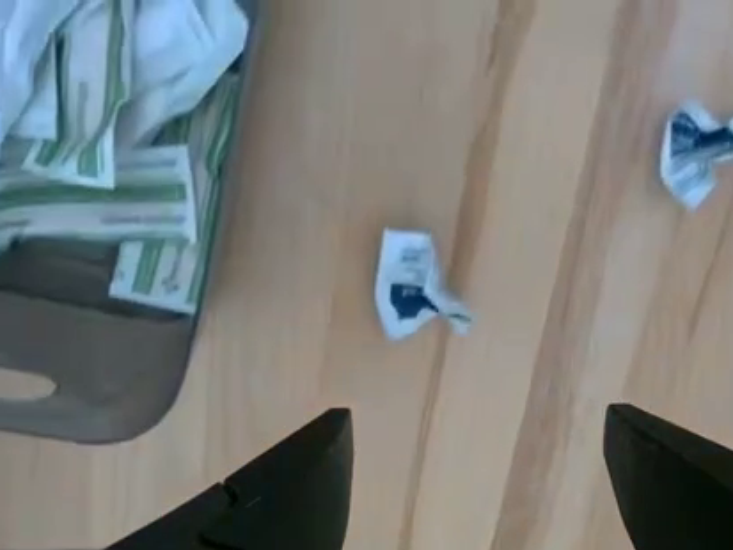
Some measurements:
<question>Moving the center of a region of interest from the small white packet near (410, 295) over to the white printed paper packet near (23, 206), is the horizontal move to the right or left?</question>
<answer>left</answer>
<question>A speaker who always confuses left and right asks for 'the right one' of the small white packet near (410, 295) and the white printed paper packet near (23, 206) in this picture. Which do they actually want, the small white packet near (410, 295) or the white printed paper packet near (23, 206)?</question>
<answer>the white printed paper packet</answer>
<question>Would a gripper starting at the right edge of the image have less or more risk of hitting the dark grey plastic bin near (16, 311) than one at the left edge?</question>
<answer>less</answer>
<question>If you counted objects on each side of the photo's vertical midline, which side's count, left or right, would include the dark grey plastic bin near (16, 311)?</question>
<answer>left</answer>
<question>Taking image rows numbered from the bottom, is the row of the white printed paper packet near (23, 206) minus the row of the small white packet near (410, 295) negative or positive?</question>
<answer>positive</answer>
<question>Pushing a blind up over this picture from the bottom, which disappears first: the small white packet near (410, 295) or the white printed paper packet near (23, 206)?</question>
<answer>the small white packet</answer>
